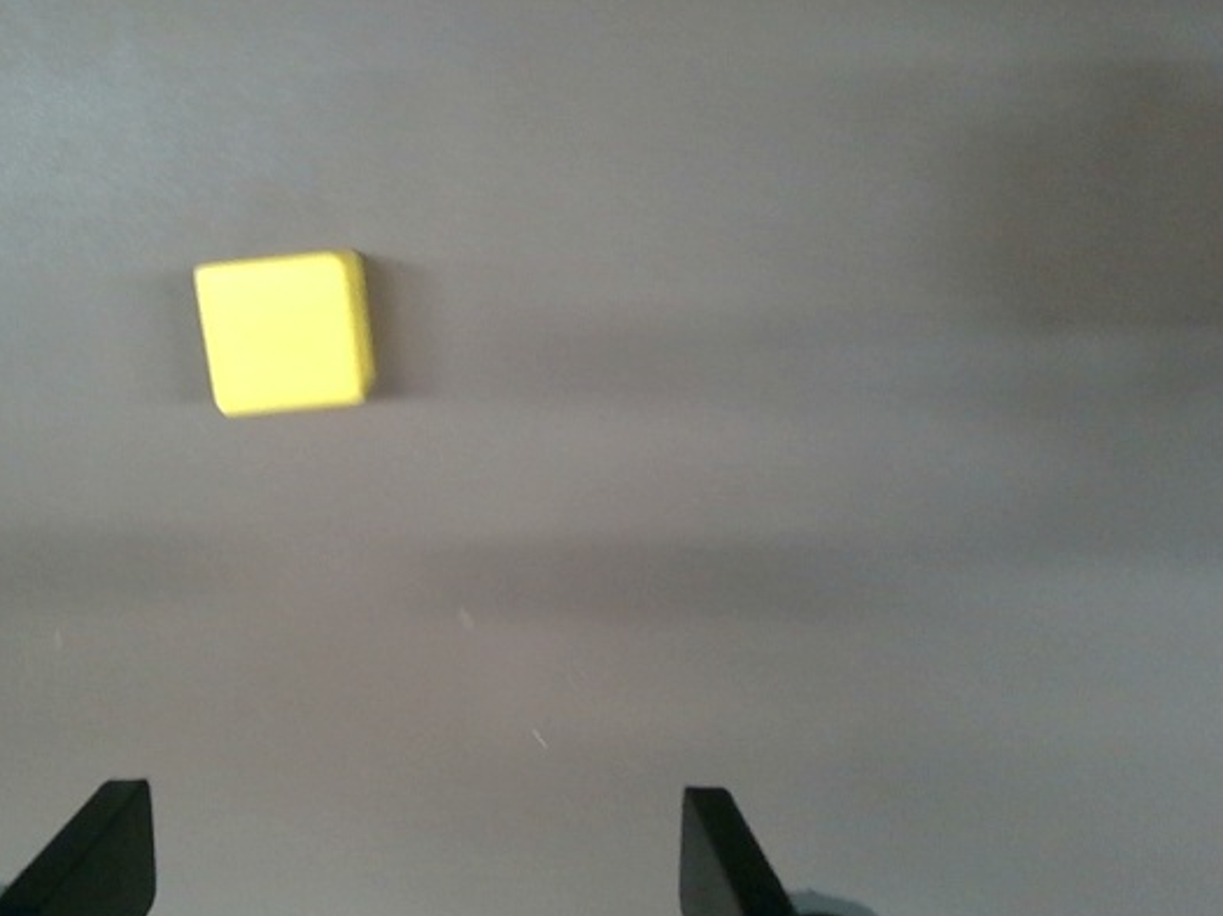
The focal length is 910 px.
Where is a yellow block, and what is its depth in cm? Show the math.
Pixel: (285, 325)
Endpoints: (206, 342), (365, 324)
Span in the image = √((365 - 206)² + (342 - 324)²) = 160 px
Real span ≈ 5.2 cm
Depth = focal length · real span / span in the image = 910 · 5.2 / 160 = 29.6 cm
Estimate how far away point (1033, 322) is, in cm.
35.5
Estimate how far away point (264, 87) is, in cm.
32.2
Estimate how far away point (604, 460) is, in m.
0.364
